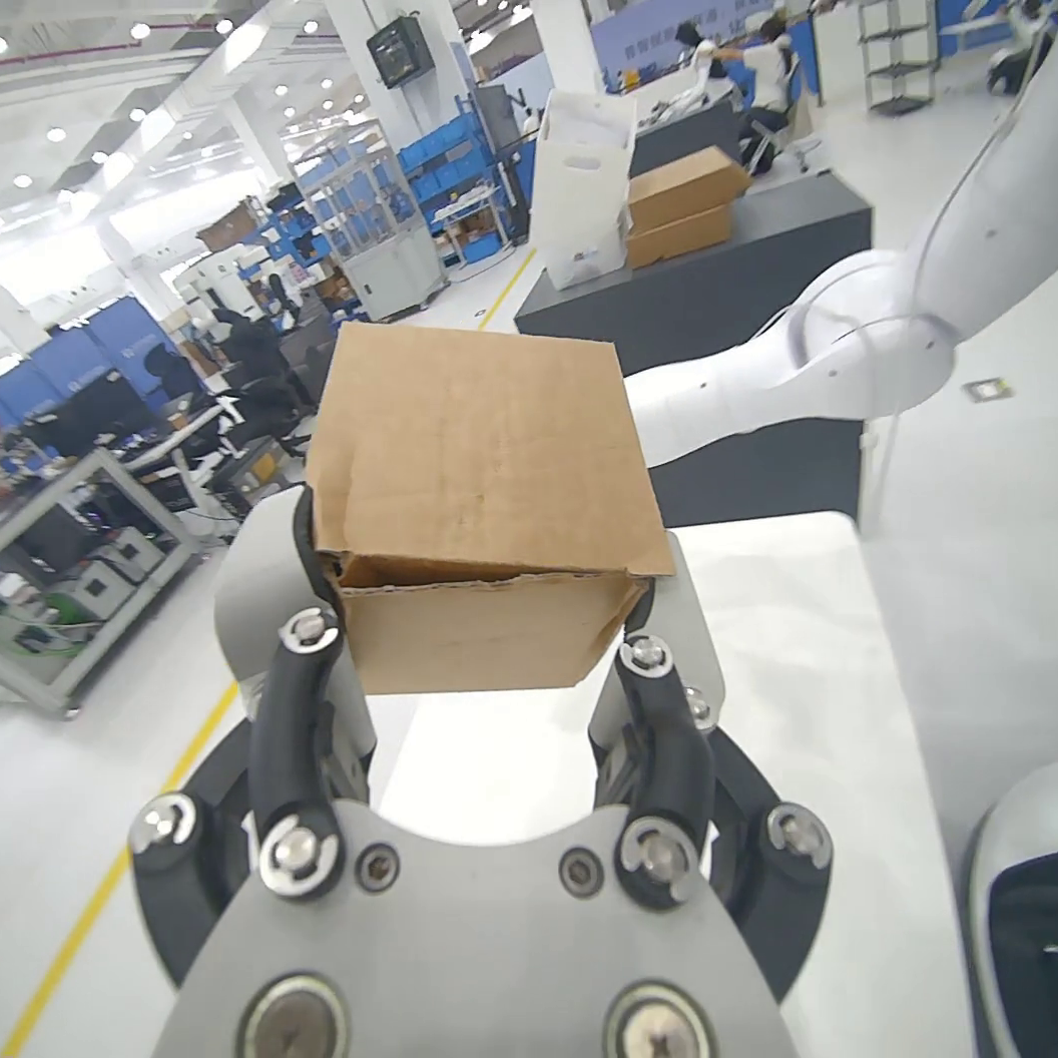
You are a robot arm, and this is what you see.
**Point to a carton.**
[480, 473]

